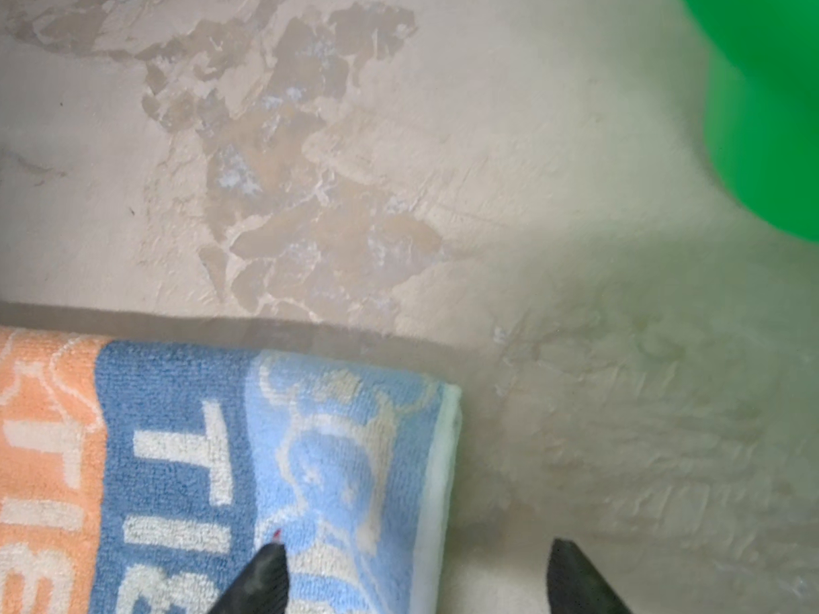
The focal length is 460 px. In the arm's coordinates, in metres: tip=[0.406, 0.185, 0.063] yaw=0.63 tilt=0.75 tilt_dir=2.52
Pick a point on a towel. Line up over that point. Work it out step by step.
Towel: at (85, 477)
Spot straight below the gripper: (445, 541)
Gap right in the picture: about -0.136 m
Gap up in the picture: about 0.012 m
Picture right, in the arm's axes = (cos(yaw), sin(yaw)) = (cos(0.63), sin(0.63)) = (0.808, 0.589)
Picture up, in the arm's axes = (-sin(yaw), cos(yaw)) = (-0.589, 0.808)
Move = gap right * picture right + gap up * picture up = -0.136 * (0.808, 0.589) + 0.012 * (-0.589, 0.808) = (-0.117, -0.070) m
New position = tip + move = (0.406, 0.185) + (-0.117, -0.070) = (0.289, 0.115) m
Length of the move = sqrt((-0.117)^2 + (-0.070)^2) = 0.136 m
Lined up before the move (within 0.02 m)? 0.136 >= 0.02, so no
